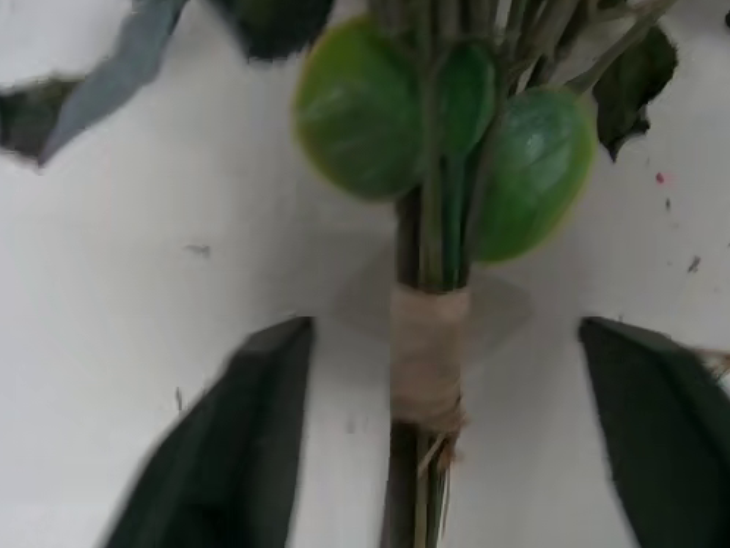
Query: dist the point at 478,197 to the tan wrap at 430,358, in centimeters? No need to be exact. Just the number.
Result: 3
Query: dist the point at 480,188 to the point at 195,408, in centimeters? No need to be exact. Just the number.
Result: 5
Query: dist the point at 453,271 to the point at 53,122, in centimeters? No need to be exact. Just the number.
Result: 7
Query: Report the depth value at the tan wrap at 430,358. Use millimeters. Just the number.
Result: 91
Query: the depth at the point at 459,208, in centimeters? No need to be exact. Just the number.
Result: 9
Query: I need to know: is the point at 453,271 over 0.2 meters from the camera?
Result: Nope
